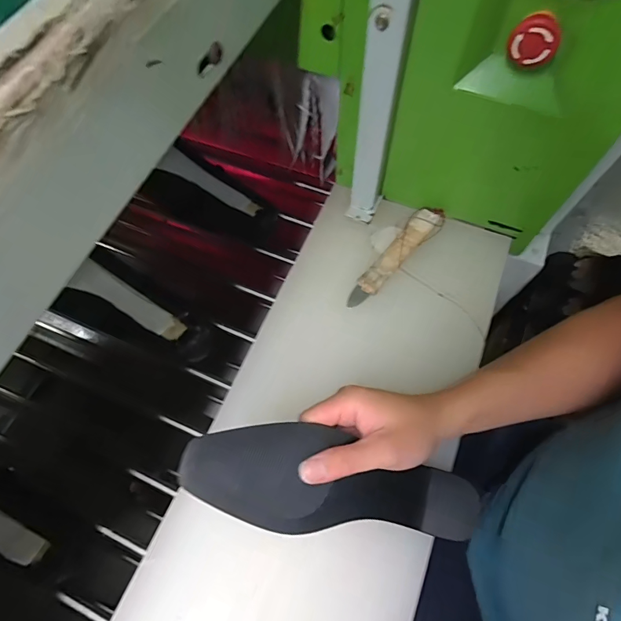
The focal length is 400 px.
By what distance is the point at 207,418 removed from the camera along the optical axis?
719mm

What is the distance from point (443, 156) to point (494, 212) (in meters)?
0.101

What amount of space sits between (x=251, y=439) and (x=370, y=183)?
0.331 metres

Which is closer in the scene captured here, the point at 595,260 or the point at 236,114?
the point at 236,114

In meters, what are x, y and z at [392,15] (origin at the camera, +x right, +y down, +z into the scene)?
(0.063, -0.225, 0.308)

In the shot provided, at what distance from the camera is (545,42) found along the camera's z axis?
0.315m

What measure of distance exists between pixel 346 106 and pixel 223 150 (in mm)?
193

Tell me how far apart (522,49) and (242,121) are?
0.323 meters

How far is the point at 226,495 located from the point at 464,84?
421 millimetres

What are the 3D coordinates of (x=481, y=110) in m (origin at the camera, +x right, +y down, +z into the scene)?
(0.159, -0.185, 0.373)

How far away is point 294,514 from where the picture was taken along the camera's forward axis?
322 mm

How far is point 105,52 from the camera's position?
0.189 meters

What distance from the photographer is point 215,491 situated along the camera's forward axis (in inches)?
12.24

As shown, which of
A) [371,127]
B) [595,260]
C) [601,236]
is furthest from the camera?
[601,236]

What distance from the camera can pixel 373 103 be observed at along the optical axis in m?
0.400

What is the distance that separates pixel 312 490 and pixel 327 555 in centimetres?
11.2

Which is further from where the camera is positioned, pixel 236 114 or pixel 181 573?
pixel 236 114

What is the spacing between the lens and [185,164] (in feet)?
1.800

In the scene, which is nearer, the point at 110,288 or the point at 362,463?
the point at 362,463

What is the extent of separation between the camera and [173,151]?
545 mm

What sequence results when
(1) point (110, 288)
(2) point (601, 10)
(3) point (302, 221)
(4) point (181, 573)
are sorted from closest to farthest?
(2) point (601, 10)
(4) point (181, 573)
(1) point (110, 288)
(3) point (302, 221)

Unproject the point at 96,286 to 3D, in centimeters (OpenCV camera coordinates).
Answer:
(-25.3, -2.8, 47.7)

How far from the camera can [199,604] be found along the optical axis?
0.368m
